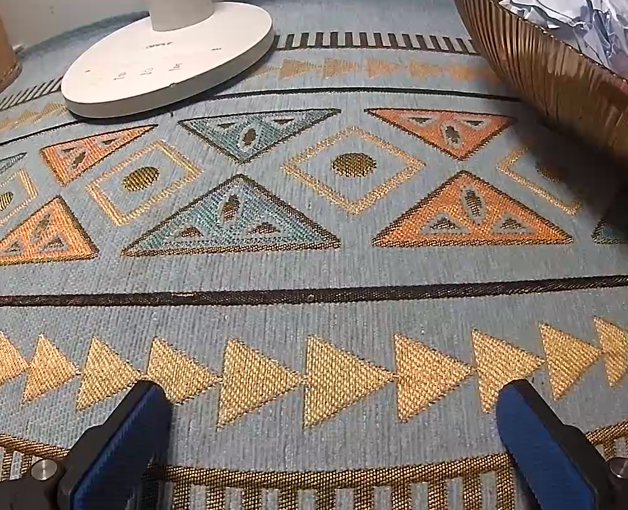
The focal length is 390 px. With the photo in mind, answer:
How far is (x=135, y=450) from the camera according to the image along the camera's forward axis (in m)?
0.08

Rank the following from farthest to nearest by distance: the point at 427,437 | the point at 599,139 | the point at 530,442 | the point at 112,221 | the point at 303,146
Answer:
the point at 303,146, the point at 112,221, the point at 599,139, the point at 427,437, the point at 530,442

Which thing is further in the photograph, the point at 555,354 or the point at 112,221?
the point at 112,221

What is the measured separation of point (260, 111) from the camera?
19.8cm

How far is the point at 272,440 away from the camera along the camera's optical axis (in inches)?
4.13

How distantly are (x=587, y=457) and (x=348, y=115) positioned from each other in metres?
0.18

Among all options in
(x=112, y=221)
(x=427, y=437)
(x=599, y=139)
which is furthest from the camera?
(x=112, y=221)

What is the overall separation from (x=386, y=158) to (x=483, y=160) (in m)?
0.05

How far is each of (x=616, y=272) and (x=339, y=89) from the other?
0.17 m

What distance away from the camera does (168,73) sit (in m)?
0.20

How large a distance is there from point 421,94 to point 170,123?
5.56 inches

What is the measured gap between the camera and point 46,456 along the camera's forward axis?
0.325ft

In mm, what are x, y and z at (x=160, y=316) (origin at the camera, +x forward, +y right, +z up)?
(130, -54, -21)

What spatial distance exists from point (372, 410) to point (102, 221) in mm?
137

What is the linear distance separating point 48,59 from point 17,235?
265mm

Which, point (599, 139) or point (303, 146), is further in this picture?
point (303, 146)

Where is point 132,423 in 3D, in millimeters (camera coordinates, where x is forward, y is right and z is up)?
(85, -46, -42)

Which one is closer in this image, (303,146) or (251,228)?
(251,228)

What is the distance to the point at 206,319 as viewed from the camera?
129 mm

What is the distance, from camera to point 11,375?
0.12 m

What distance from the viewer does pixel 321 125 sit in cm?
18.8

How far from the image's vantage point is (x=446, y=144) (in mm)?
178

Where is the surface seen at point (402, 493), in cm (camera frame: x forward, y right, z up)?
(9.4, 2.4, -6.7)
